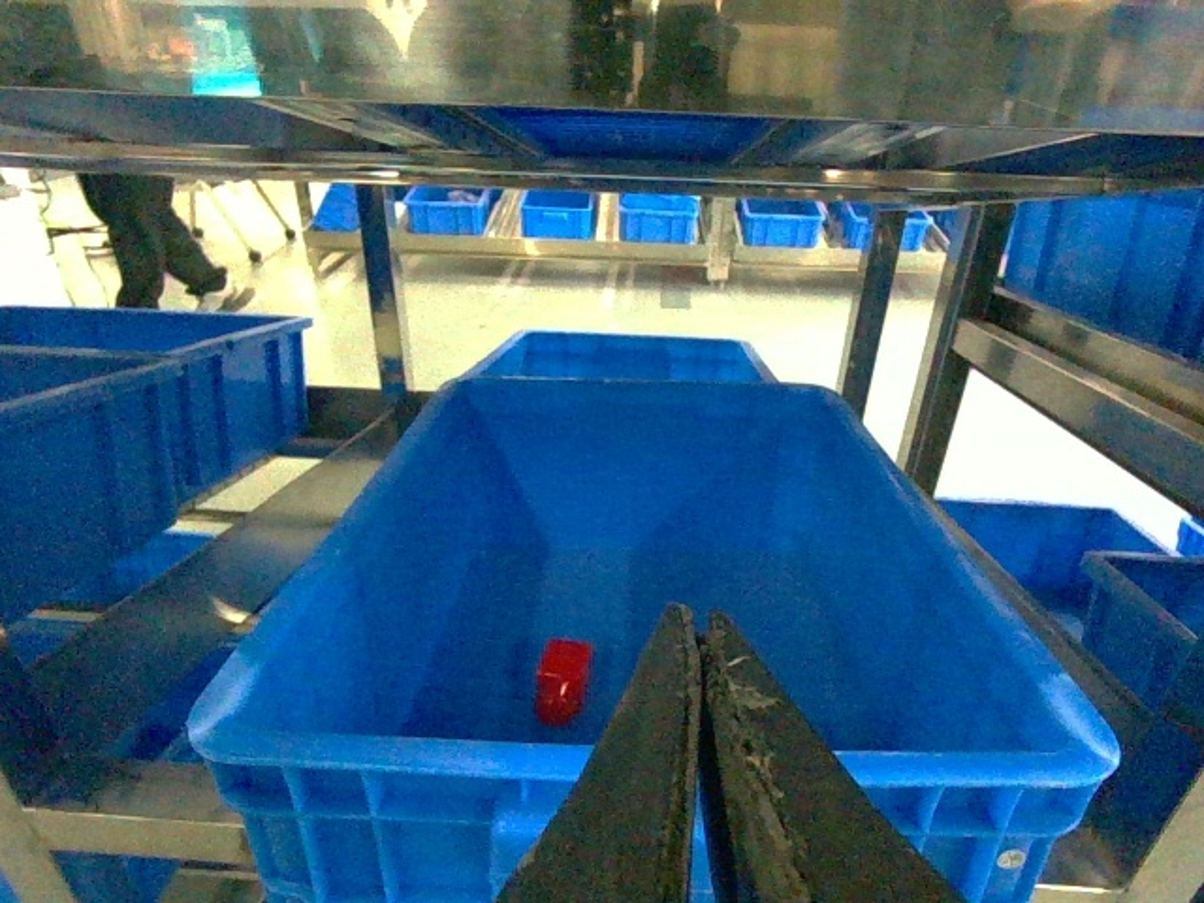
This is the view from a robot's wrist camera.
(1) Can I get the width of the red block at <561, 680>?
Solution: 3.4 centimeters
(2) If I'm looking through this camera, how far away is the dark blue ribbed crate at <379, 751>?
Solution: 25.0 centimeters
(3) What's the camera's distance to the red block at <561, 680>?
Solution: 47.5 centimeters
(4) How far is the dark blue ribbed crate at <379, 751> from the red block at <561, 680>?
Solution: 23.2 centimeters
